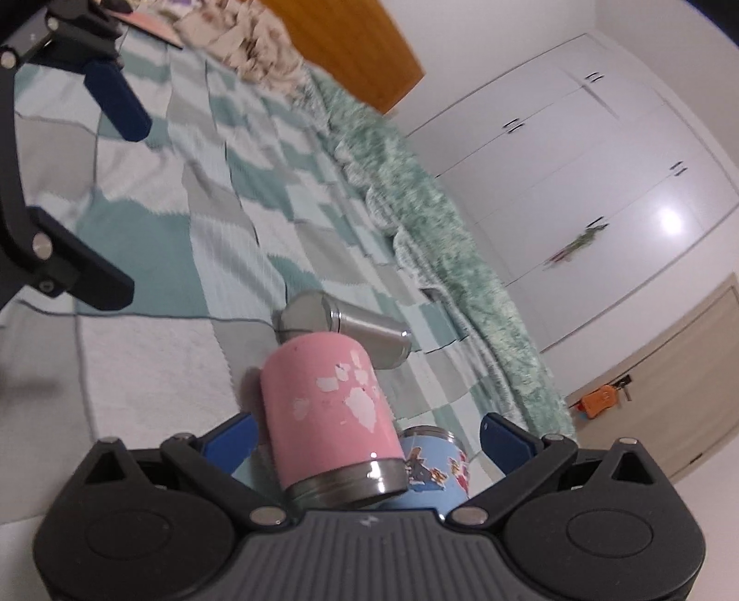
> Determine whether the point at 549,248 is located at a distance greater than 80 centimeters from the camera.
Yes
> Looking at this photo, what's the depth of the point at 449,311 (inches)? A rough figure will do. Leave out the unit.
32
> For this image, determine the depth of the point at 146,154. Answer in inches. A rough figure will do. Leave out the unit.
9
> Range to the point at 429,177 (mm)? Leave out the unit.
1106
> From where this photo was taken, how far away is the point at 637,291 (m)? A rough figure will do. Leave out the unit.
1.57
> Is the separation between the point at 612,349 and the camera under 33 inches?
No
